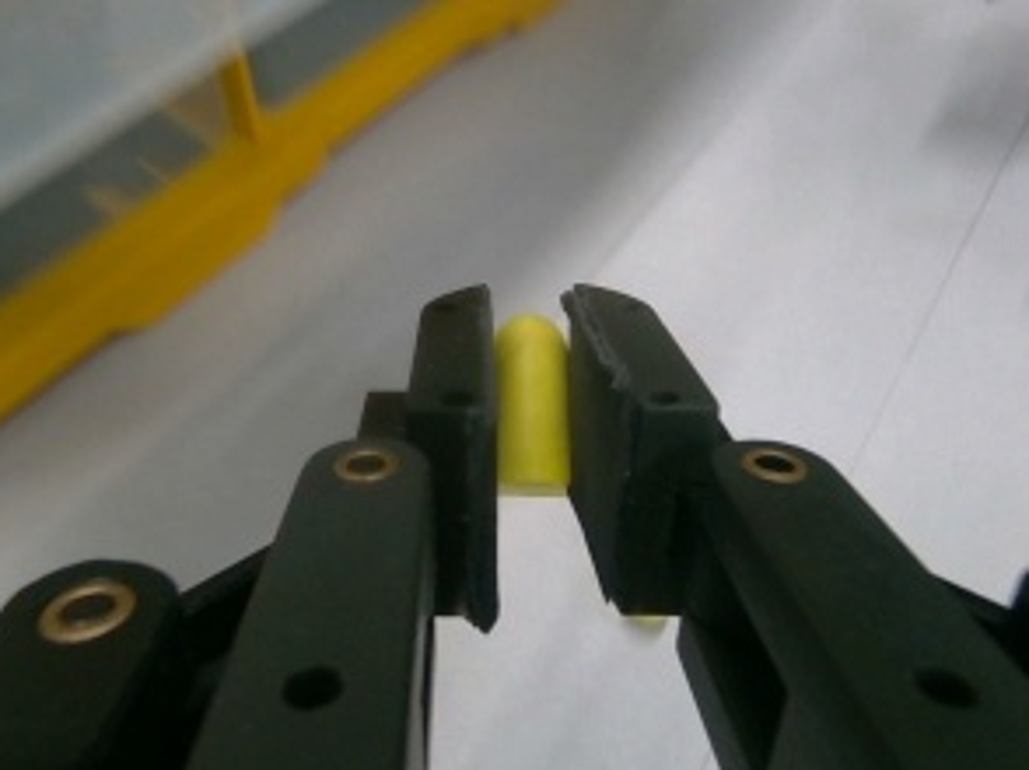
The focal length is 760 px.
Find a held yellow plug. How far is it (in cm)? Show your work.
Location: (533, 411)
Opposite edges: (533, 316), (533, 495)
Size in the image = 495 - 316 = 179 px
Actual size ≈ 2.9 cm
Distance = focal length × actual size / size in the image = 760 × 2.9 / 179 = 12.3 cm
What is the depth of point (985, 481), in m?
0.205
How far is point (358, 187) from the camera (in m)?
0.247
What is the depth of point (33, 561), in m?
0.177
